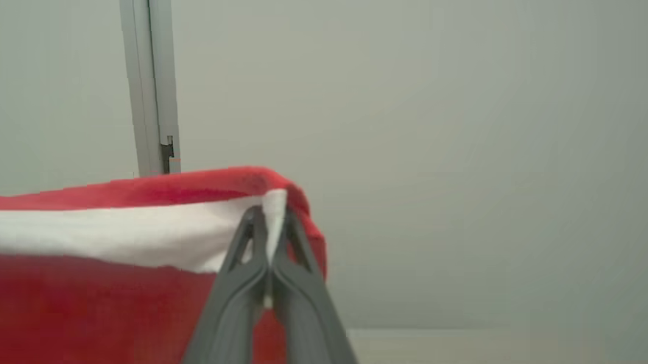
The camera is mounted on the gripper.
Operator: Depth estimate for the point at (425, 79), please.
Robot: approximately 56.9 centimetres
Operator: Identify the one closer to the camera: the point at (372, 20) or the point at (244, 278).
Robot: the point at (244, 278)
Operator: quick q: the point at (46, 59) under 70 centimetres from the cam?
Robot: yes
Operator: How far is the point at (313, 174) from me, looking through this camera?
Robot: approximately 59.4 centimetres
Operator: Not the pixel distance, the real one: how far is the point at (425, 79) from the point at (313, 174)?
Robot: approximately 22.0 centimetres
